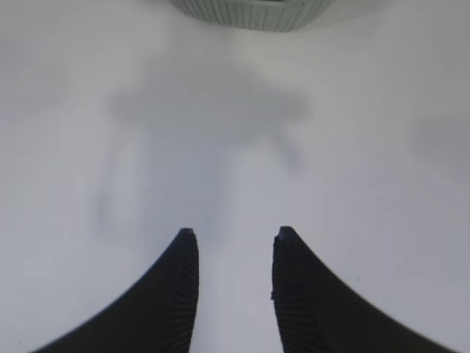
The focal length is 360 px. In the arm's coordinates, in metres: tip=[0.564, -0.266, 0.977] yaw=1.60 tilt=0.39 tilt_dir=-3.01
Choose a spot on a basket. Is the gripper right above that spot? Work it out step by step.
Basket: pixel (258, 15)
Where the gripper would land: (238, 184)
Error right in the image ≈ 0.016 m
Error up in the image ≈ 0.124 m
Image right, in the arm's axes = (cos(yaw), sin(yaw)) = (cos(1.60), sin(1.60)) = (-0.029, 1.000)
Image up, in the arm's axes = (-sin(yaw), cos(yaw)) = (-1.000, -0.029)
Move = error right × image right + error up × image up = 0.016 × (-0.029, 1.000) + 0.124 × (-1.000, -0.029) = (-0.124, 0.012) m
New position = tip + move = (0.564, -0.266) + (-0.124, 0.012) = (0.440, -0.254) m
Distance to move = √((-0.124)² + 0.012²) = 0.125 m
Lined up (within 0.02 m)? 0.125 ≥ 0.02, so no
